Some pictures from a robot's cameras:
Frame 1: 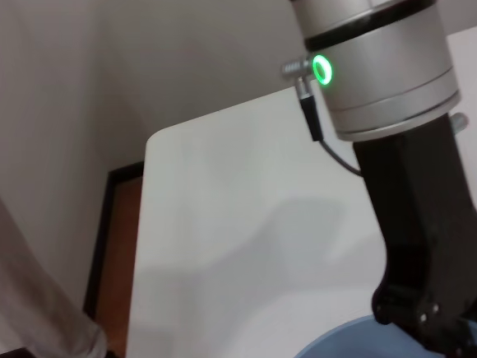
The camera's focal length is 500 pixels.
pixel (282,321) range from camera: 0.4 m
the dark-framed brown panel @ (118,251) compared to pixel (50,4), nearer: Pixel (50,4)
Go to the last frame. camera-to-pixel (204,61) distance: 1.2 m
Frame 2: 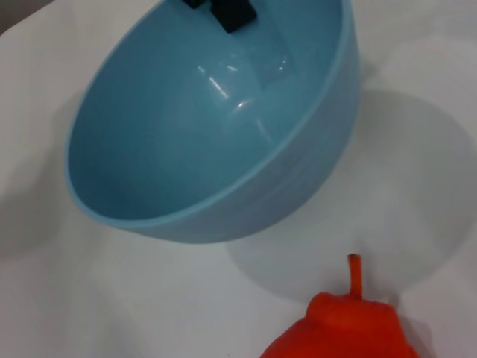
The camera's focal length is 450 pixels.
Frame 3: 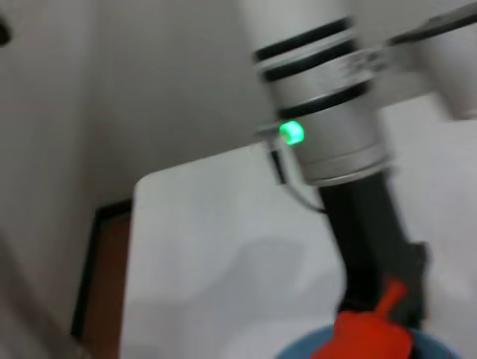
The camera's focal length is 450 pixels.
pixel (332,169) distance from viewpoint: 0.3 m
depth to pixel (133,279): 0.5 m
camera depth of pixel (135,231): 0.6 m
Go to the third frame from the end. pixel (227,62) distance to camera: 1.2 m
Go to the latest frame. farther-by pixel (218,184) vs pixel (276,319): 0.2 m
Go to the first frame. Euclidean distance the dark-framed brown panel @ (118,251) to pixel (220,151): 1.0 m
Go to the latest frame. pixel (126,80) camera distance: 1.2 m
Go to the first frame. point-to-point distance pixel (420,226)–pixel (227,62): 1.1 m
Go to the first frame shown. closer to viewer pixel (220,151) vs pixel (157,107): Pixel (220,151)
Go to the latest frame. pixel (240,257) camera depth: 0.5 m
